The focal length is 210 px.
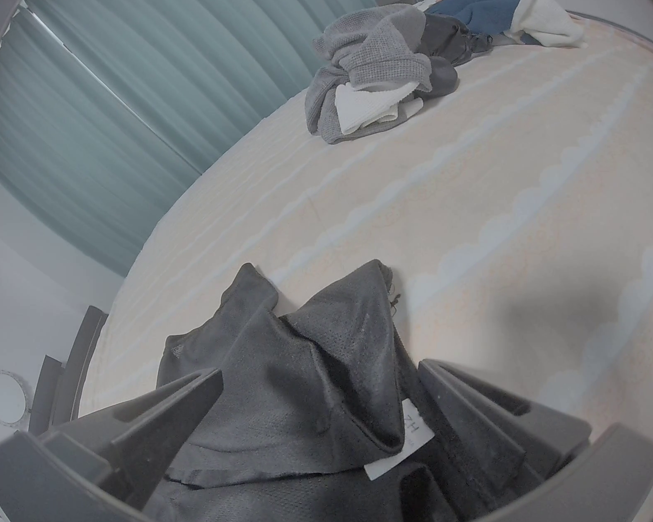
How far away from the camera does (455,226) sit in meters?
0.11

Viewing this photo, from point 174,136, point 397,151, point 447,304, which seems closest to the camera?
point 447,304

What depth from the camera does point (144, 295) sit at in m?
0.44

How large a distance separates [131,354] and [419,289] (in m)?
0.50

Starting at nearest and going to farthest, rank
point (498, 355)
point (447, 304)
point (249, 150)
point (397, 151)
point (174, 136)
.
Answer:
1. point (498, 355)
2. point (447, 304)
3. point (397, 151)
4. point (249, 150)
5. point (174, 136)

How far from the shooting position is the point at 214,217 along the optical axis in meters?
0.39

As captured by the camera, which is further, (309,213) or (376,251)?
(309,213)

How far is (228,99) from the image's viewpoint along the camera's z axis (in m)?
1.05

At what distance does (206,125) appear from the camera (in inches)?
44.28

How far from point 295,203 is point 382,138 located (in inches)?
4.61

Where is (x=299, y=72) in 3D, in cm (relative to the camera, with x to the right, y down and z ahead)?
(-14.9, -114.3, 104.0)

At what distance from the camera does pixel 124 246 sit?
1.56 metres

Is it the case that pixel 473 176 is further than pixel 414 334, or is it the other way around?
pixel 473 176

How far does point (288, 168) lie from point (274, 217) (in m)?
0.11

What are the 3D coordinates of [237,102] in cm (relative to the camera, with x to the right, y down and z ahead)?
(-53.7, -98.8, 107.8)

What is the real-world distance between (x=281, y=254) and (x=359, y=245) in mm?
76

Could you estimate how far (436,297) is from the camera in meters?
0.10

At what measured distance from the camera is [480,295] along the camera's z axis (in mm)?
89

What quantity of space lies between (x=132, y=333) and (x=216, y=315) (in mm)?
391

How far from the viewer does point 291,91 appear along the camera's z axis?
111.1cm

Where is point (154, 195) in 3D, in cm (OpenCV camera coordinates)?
(-133.7, -51.8, 134.0)

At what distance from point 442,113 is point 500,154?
0.09 metres

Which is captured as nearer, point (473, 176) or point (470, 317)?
point (470, 317)
